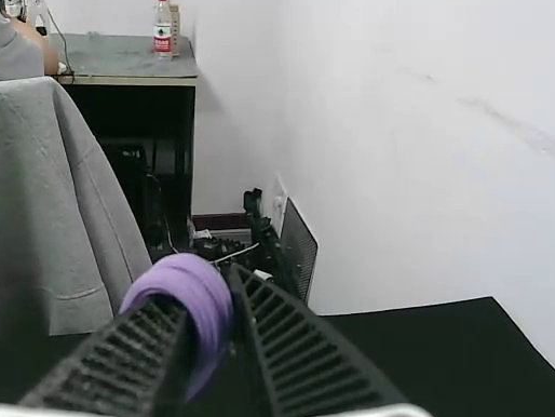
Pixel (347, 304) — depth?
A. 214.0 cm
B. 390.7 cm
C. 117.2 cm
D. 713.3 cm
C

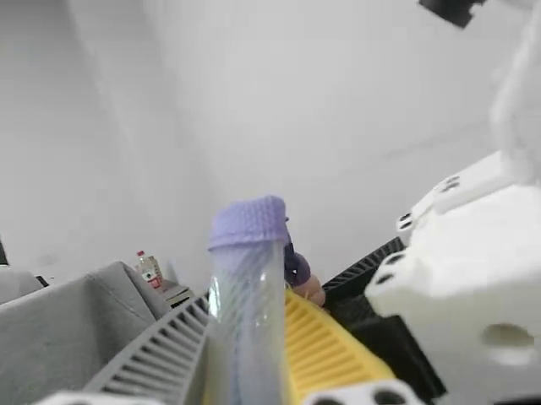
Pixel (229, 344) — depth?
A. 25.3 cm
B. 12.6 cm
B

